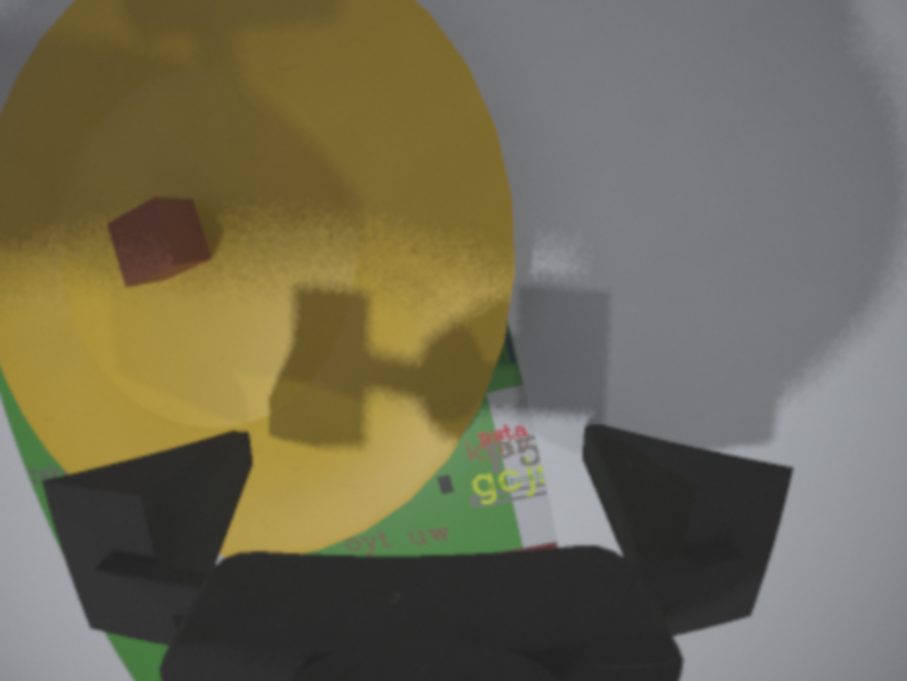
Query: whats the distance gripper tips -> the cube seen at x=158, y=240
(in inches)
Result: Roughly 4.1 inches.
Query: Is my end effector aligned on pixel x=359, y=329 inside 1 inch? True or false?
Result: False.
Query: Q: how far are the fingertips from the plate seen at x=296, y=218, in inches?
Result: Roughly 3.3 inches.
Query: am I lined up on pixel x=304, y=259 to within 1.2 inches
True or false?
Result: False.
